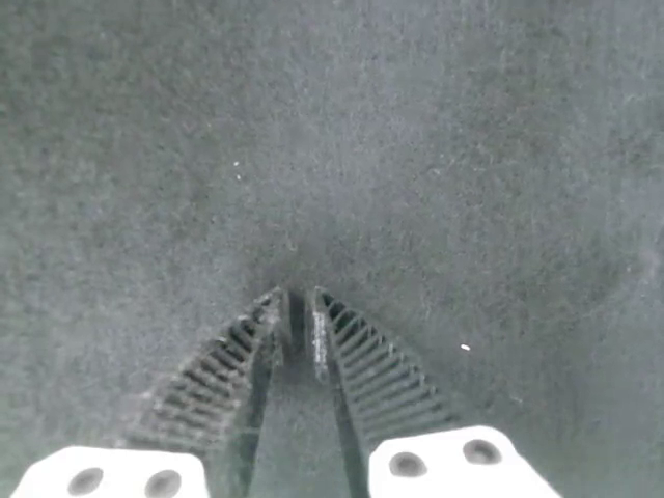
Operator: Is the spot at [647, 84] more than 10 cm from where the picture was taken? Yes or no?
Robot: Yes
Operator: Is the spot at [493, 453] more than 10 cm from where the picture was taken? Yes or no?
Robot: No
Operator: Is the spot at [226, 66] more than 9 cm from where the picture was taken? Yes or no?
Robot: Yes
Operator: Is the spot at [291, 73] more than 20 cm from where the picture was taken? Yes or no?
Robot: No
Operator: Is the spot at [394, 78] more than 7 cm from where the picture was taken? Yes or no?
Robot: Yes
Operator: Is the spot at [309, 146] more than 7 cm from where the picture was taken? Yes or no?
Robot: Yes
